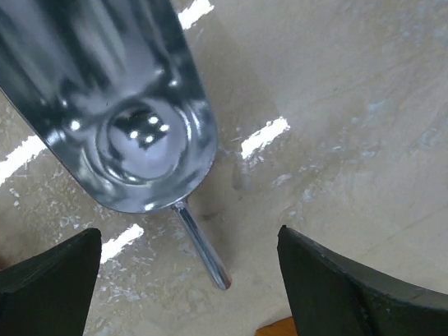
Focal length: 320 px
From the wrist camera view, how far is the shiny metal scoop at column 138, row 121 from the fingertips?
5.6 cm
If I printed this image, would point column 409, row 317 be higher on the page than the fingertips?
no
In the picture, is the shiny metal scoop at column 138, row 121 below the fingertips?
no
